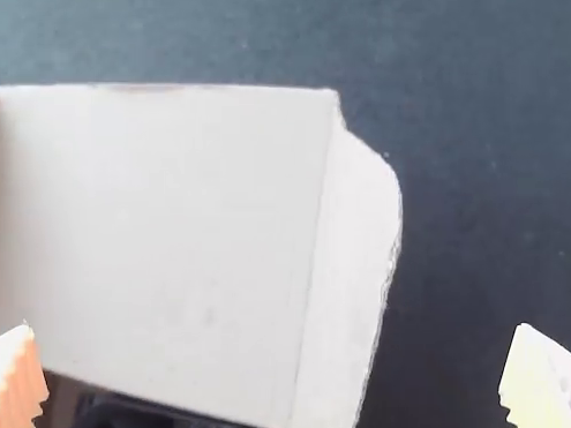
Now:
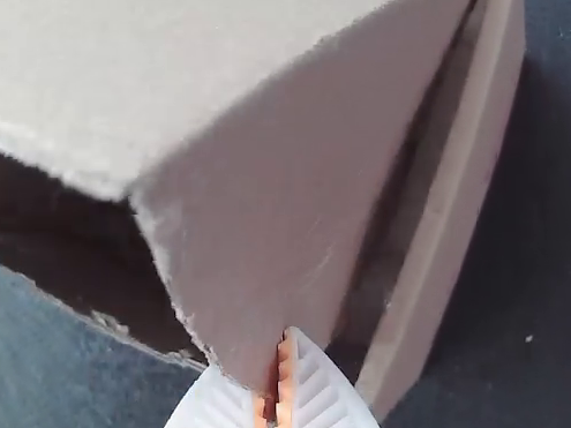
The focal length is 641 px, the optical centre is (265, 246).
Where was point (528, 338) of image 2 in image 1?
out of view
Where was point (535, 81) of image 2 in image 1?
out of view
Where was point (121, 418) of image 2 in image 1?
out of view
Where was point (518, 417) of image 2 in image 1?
out of view
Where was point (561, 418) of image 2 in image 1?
out of view
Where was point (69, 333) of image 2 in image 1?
out of view
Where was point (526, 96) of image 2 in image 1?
out of view
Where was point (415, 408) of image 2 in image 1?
out of view
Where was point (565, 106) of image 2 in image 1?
out of view
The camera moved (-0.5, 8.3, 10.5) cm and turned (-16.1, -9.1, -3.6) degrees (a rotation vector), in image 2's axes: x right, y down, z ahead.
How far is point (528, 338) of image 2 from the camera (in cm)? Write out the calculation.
Same point in image 1: out of view, so can't triangulate
Estimated depth ≈ 20.7 cm
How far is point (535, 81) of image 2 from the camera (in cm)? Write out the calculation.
Same point in image 1: out of view, so can't triangulate
Estimated depth ≈ 20.9 cm
